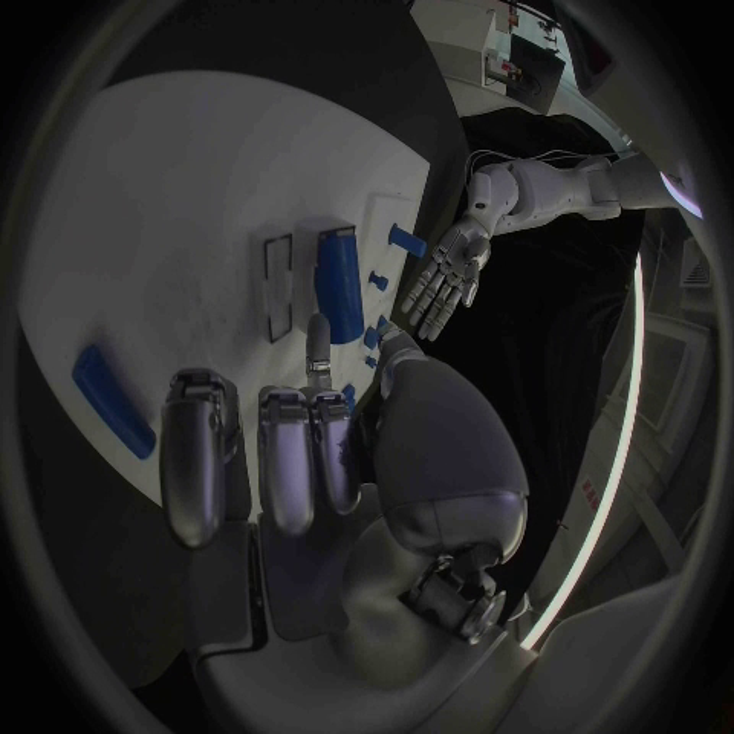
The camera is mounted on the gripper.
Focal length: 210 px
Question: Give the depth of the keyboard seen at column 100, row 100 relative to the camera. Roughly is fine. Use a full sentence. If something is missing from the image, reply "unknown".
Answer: unknown

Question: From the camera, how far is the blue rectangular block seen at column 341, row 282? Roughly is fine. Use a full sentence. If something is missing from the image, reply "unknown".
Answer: From where the picture was taken, the blue rectangular block seen at column 341, row 282 is about 0.13 m away.

